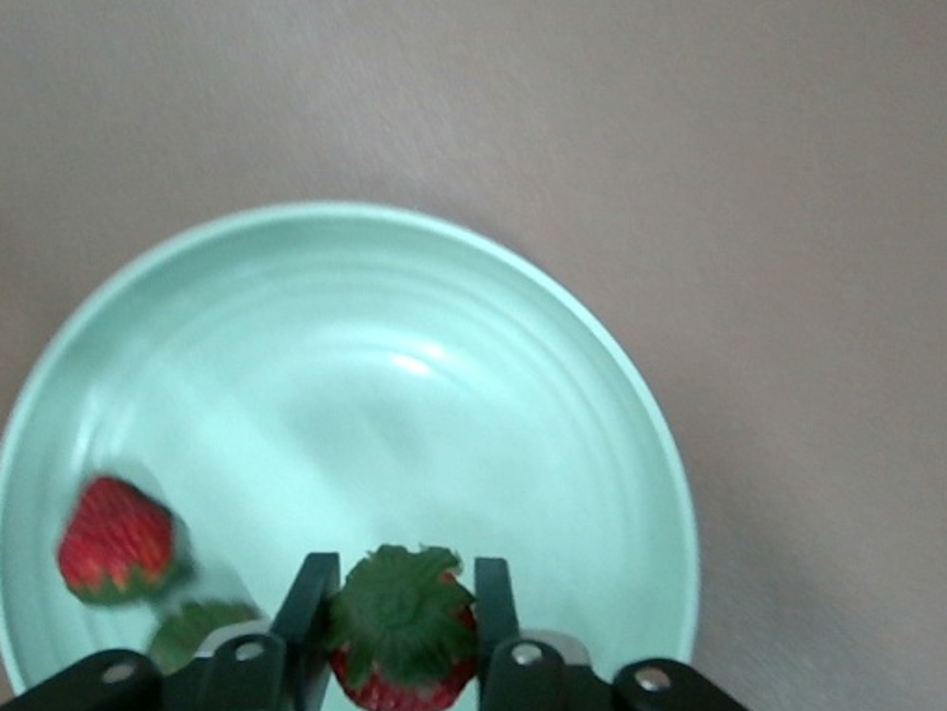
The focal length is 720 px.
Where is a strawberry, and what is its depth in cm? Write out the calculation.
Pixel: (402, 639)
Edges: (330, 630), (477, 630)
Apparent span = 477 − 330 = 147 px
Physical span ≈ 2.8 cm
Depth = focal length × physical span ÷ apparent span = 720 × 2.8 ÷ 147 = 13.7 cm
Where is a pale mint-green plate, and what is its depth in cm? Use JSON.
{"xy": [389, 345], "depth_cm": 21.6}
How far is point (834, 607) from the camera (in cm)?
21.4
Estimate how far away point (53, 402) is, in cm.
20.6
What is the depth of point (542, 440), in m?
0.213
